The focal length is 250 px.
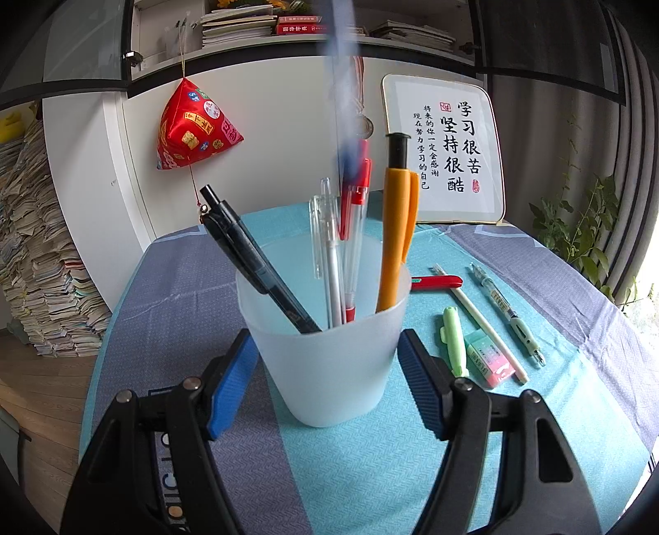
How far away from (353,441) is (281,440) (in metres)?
0.043

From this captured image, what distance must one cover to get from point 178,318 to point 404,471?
226mm

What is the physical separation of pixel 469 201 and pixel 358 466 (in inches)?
14.19

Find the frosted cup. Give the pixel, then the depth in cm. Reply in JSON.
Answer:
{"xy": [330, 350], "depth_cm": 8.4}

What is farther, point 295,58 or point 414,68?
point 414,68

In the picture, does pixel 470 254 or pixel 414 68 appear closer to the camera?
pixel 470 254

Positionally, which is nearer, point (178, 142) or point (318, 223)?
point (318, 223)

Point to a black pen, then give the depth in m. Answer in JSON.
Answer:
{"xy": [247, 255], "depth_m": 0.105}

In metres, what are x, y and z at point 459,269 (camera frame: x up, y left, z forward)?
(-0.001, -0.140, 0.251)

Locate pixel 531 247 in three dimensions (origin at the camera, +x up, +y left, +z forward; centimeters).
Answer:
(3.0, -28.8, 27.8)

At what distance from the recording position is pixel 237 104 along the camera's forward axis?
0.450 m

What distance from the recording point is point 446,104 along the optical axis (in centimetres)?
30.0

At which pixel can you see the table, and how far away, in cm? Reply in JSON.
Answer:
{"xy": [371, 473], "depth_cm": 10.5}

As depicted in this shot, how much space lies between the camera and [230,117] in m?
0.464

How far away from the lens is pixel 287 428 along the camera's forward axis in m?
0.132

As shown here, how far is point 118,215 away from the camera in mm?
437

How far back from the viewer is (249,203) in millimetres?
592

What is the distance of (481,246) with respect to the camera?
0.287 metres

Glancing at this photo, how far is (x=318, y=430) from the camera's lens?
13.0 cm

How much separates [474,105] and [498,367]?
386 mm
